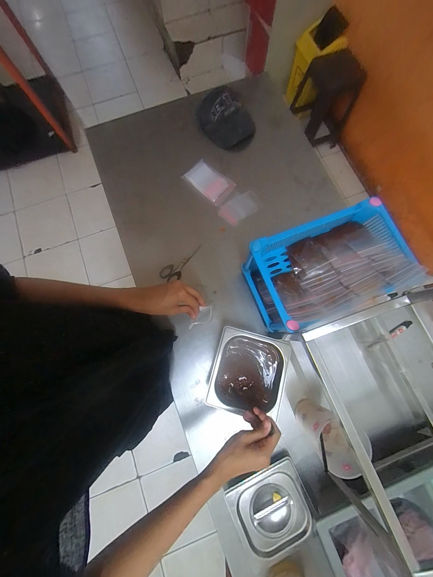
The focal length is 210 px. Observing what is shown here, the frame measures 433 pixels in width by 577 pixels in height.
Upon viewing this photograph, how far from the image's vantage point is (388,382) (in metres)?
0.565

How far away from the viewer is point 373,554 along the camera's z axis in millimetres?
440

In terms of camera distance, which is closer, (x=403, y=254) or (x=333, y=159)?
(x=403, y=254)

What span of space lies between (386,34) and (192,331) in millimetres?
1958

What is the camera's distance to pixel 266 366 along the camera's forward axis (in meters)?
0.487

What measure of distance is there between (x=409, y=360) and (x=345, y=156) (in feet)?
5.205

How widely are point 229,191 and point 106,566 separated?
2.636 feet

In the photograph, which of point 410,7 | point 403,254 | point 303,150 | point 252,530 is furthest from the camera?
point 410,7

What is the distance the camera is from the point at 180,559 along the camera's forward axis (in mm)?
1140

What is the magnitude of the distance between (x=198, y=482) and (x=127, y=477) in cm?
127.0

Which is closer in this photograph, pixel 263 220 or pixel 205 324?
pixel 205 324

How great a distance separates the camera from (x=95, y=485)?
3.913 feet

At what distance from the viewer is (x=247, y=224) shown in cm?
64.7

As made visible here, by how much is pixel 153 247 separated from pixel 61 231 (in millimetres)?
1376

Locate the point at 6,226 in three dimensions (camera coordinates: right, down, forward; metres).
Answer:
(-1.682, -0.500, 1.647)

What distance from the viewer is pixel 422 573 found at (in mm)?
283

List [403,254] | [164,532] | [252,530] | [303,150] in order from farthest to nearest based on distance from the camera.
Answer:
[303,150]
[252,530]
[403,254]
[164,532]

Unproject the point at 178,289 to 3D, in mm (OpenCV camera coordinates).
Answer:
(-65, 2, 358)

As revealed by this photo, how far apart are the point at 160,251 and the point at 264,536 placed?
29.50 inches

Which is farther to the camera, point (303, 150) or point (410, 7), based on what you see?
point (410, 7)

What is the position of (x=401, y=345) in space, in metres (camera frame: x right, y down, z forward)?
(0.533, 0.163, 0.594)

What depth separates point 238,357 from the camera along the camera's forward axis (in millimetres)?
493

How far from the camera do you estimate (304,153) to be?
2.162ft
